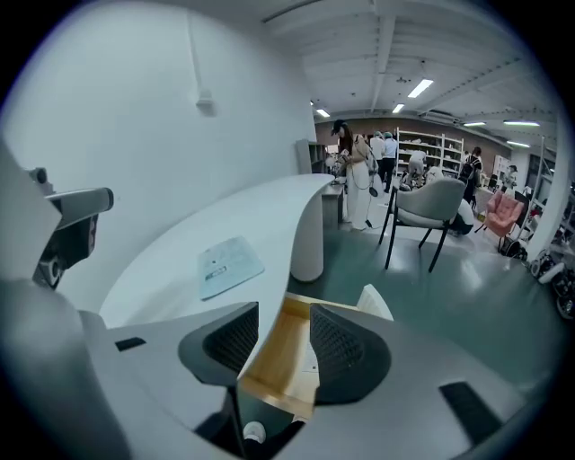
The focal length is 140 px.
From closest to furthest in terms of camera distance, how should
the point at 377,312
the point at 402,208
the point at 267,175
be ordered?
the point at 377,312, the point at 402,208, the point at 267,175

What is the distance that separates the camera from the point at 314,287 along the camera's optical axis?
97.9cm

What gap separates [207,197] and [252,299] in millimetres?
667

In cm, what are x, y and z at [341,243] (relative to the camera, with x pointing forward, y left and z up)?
(137.6, -59.6, -7.8)

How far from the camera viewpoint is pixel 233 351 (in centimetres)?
6.9

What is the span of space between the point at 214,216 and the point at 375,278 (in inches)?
45.42

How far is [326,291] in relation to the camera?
3.069 ft

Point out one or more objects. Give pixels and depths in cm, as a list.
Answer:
- packet (227,266): 23.9 cm
- drawer (286,353): 28.0 cm

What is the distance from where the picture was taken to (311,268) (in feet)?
3.114

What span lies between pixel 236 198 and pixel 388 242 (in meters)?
1.491

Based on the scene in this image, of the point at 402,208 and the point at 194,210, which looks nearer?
the point at 194,210

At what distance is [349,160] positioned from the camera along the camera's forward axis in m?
1.551

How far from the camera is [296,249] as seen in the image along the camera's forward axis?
87.0cm

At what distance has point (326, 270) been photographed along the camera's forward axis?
110.1 centimetres

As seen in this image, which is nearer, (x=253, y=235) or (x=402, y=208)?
(x=253, y=235)

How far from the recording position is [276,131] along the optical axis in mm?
1043

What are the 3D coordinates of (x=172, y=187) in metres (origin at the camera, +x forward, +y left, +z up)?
(0.488, 0.506, 0.217)

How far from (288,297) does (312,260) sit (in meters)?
0.639
